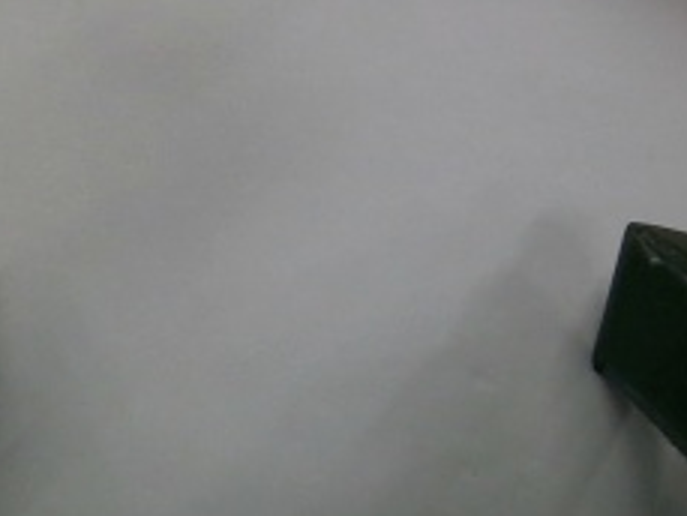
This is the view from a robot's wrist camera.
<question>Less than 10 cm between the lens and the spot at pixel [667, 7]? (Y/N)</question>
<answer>N</answer>
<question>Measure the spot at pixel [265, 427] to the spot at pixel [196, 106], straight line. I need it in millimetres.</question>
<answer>About 56 mm.</answer>
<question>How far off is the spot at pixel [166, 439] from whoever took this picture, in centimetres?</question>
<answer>Somewhere near 8.9 cm.</answer>
